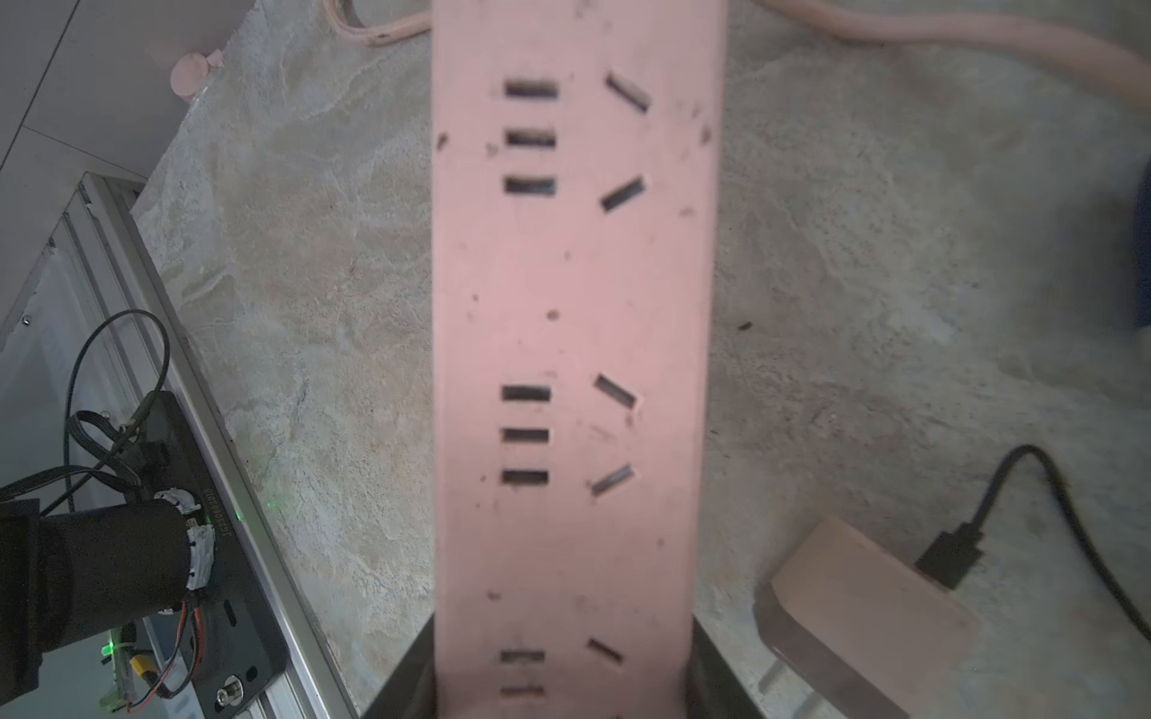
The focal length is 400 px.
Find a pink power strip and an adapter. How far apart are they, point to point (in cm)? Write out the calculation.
Pink power strip: at (574, 280), depth ≈ 6.1 cm
Adapter: at (865, 603), depth ≈ 11.9 cm
Offset across the image ≈ 11.7 cm
Depth offset = 11.9 - 6.1 = 5.8 cm
Straight-line distance = √(offset across the image² + depth offset²) = √(11.7² + 5.8²) = 13.1 cm
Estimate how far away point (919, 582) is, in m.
0.116
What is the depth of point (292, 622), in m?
0.236
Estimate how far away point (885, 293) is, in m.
0.142
